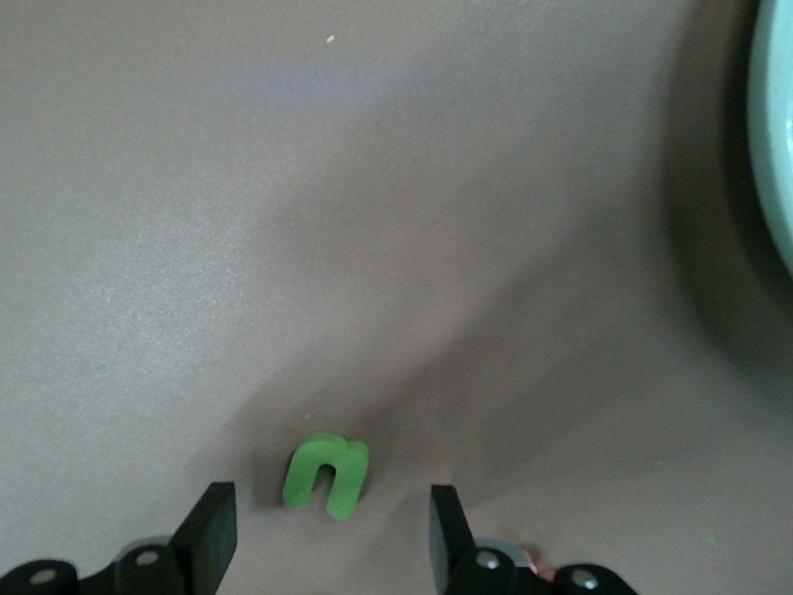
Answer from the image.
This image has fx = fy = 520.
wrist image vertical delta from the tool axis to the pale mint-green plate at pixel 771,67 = 12.4cm up
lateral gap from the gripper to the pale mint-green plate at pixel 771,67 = 10.5cm to the right
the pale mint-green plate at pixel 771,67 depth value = 12.0cm
